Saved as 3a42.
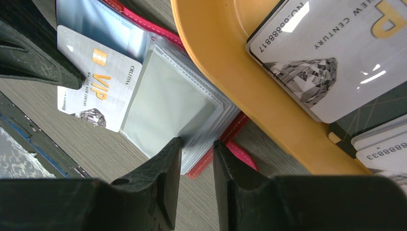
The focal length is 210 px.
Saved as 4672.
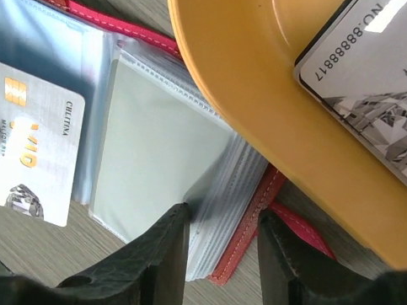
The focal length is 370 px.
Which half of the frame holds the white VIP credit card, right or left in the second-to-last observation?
left
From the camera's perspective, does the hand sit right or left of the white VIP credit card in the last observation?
right
